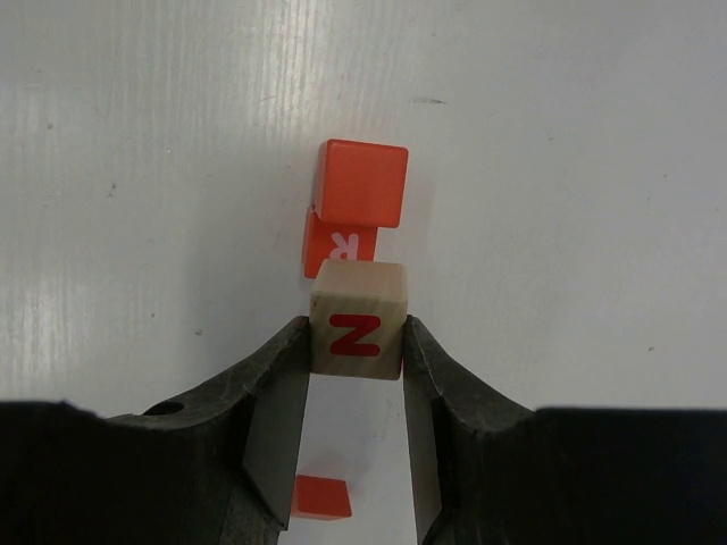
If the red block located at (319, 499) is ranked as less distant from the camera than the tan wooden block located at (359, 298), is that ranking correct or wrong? wrong
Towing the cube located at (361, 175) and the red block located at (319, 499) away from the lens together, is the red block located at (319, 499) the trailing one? no
